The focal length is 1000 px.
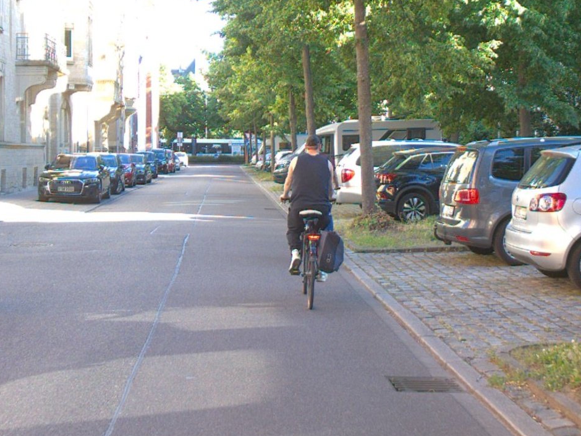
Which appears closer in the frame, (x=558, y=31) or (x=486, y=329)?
(x=486, y=329)

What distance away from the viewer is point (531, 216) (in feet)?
37.3

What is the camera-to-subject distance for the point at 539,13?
81.0 feet

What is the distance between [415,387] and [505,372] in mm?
659

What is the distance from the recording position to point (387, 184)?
21.4m

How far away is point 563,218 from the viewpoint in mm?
10918

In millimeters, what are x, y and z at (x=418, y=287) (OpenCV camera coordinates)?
(1447, 750, 11461)

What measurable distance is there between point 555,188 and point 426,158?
10.7 metres

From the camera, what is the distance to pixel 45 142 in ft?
133

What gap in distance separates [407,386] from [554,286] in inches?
191

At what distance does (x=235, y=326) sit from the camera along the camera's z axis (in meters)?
9.13

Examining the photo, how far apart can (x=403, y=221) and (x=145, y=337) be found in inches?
441

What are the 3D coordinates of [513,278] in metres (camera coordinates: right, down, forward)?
(2.64, 0.68, 12.02)

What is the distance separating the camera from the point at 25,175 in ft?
122

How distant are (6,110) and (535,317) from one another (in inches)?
1076

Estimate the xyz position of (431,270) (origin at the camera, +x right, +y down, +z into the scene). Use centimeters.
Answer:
(183, 64, 1312)

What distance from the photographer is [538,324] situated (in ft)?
29.4

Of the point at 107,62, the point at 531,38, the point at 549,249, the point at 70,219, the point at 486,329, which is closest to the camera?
the point at 486,329

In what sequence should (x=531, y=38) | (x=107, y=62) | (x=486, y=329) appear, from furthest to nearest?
(x=107, y=62) → (x=531, y=38) → (x=486, y=329)

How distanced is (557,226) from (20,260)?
748 cm

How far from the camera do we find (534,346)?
7.73m

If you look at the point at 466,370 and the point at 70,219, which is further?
the point at 70,219

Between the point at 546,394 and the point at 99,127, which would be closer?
the point at 546,394
